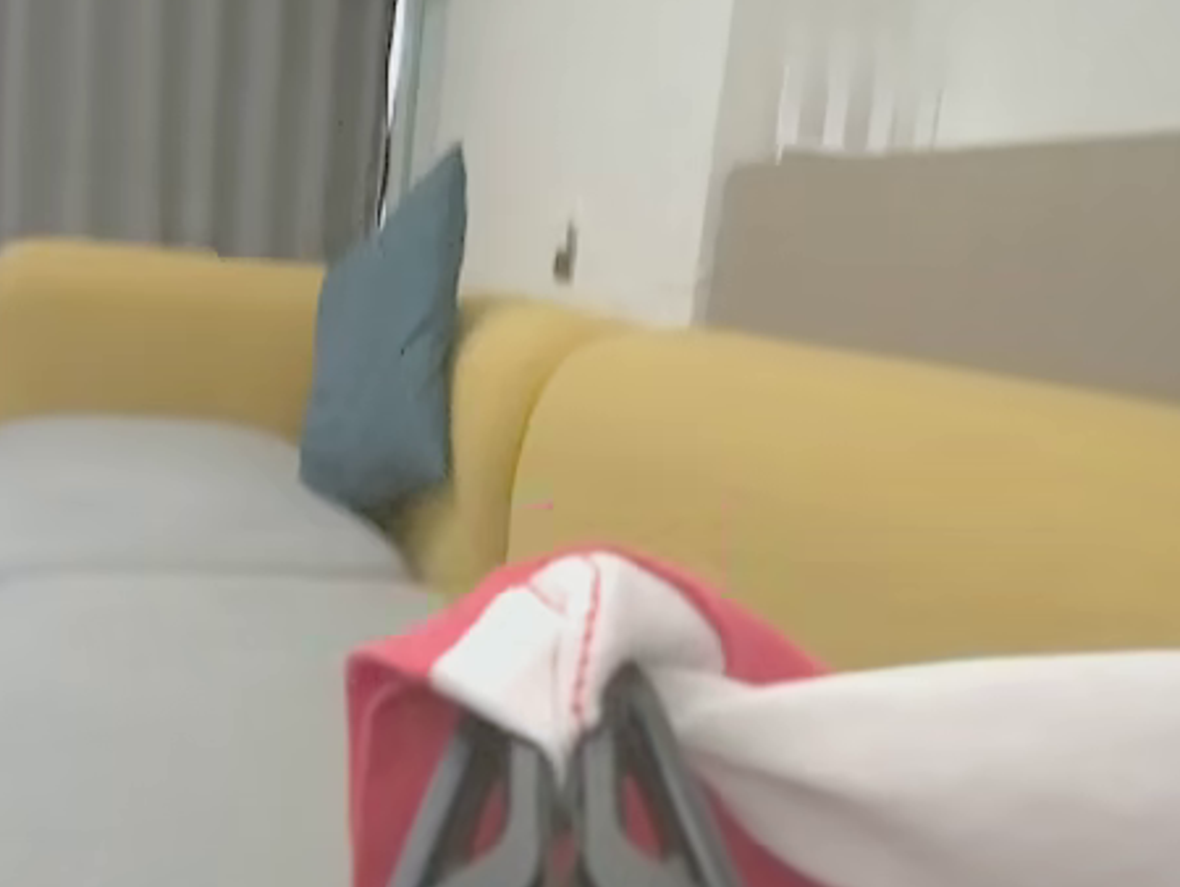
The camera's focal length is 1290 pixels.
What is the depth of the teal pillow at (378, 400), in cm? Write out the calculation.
True size ≈ 42.1 cm
Endpoints: (371, 511), (391, 207)
Size in the image = √((391 - 371)² + (511 - 207)²) = 305 px
Depth = focal length × true size / size in the image = 1290 × 42.1 / 305 = 178.1 cm
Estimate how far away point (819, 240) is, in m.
1.51
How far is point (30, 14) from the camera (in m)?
3.10
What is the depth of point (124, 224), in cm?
330.0
